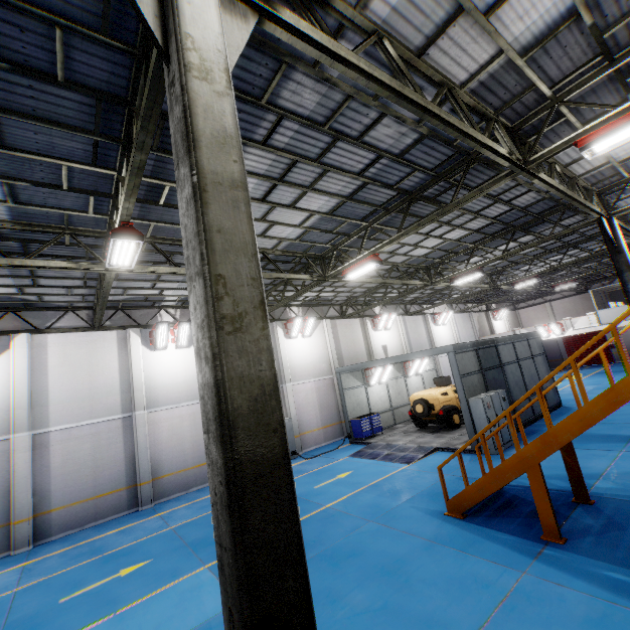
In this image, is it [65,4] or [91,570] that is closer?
[65,4]

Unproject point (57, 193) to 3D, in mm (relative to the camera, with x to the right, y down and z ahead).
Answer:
(-5744, -2711, 7164)

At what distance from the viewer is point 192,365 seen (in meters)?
16.7

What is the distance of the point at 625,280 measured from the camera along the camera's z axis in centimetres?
1163

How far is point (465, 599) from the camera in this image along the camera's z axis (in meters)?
5.64

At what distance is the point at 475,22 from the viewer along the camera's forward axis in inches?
201

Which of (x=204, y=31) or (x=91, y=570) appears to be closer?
(x=204, y=31)

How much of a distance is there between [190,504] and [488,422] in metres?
12.6

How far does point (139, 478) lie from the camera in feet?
46.0

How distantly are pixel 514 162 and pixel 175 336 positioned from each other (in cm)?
1564

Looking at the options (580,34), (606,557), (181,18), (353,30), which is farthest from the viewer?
(606,557)

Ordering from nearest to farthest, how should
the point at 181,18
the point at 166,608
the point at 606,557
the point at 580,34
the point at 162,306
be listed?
1. the point at 181,18
2. the point at 580,34
3. the point at 606,557
4. the point at 166,608
5. the point at 162,306

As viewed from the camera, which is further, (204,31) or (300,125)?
(300,125)

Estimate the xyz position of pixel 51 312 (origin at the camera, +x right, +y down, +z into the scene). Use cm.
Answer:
(-1143, -12, 1393)

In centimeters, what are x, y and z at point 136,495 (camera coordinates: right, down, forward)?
(-778, 785, 1398)

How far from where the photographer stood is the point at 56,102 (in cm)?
512

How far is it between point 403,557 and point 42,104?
10973 mm

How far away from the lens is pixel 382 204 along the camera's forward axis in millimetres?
10264

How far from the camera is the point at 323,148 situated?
7292mm

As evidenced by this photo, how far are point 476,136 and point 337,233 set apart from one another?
6031mm

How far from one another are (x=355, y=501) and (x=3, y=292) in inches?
570

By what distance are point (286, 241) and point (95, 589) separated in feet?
36.6

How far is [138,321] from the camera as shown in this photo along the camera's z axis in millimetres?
15826
